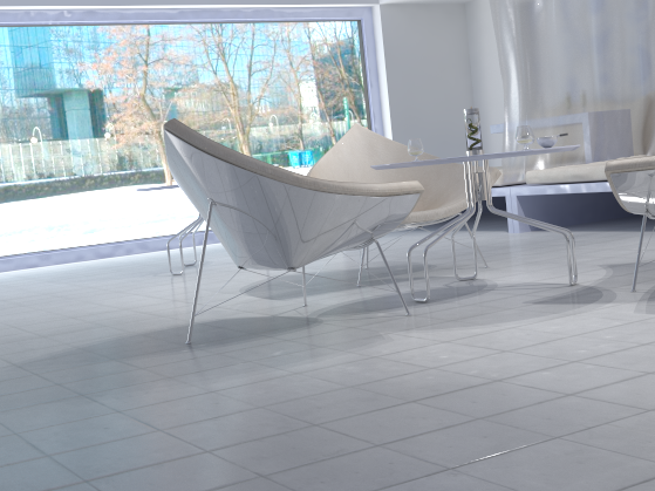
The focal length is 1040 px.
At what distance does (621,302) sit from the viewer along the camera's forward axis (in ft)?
11.3

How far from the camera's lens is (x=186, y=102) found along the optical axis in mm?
10533

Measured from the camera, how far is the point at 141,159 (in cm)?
1030

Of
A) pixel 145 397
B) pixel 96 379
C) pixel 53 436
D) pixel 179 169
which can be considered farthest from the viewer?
pixel 179 169

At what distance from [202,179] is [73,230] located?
6758mm

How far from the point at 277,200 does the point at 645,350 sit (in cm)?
129

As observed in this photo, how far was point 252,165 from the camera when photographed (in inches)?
132

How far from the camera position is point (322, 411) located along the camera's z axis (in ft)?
7.64

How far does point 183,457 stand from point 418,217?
111 inches

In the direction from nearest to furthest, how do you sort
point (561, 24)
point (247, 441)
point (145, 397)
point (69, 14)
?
point (247, 441), point (145, 397), point (561, 24), point (69, 14)

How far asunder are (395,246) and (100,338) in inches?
122

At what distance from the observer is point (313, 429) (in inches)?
85.8

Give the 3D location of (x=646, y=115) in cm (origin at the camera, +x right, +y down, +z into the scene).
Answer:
(229, -93, 744)

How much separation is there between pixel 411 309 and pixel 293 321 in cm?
43

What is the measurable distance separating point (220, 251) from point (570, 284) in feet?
14.0

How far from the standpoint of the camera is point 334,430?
2.15 m

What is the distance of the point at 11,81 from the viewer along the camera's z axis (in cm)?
965

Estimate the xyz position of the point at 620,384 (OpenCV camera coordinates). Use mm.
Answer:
(648, 308, 2292)

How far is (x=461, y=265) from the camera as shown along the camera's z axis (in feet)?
16.8

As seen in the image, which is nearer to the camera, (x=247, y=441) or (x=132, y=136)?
(x=247, y=441)

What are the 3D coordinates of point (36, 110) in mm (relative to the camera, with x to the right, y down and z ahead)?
(-2727, -1264, 9775)

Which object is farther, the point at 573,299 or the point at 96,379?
the point at 573,299

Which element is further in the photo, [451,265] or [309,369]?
[451,265]
